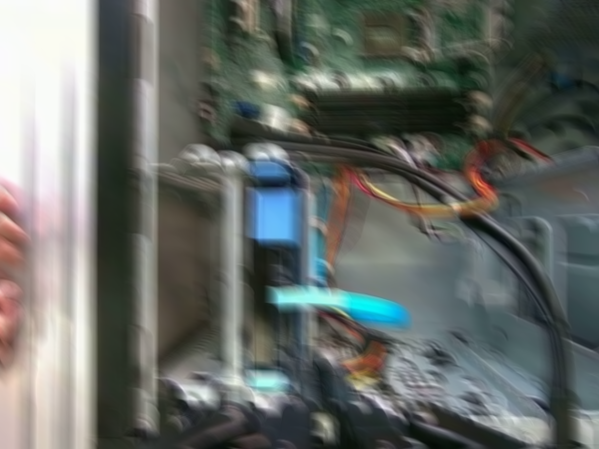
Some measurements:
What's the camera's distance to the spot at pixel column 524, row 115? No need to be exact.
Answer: Approx. 0.30 meters
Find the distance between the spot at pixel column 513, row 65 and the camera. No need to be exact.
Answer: Approx. 0.32 meters
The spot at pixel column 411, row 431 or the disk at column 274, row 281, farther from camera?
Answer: The disk at column 274, row 281
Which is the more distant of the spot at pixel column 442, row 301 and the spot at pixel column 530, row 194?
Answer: The spot at pixel column 442, row 301
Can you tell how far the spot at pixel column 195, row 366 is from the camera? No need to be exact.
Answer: Approx. 0.22 meters
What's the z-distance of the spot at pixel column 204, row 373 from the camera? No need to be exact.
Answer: Approx. 0.21 meters
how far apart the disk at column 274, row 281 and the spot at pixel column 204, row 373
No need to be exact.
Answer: Approx. 0.07 meters
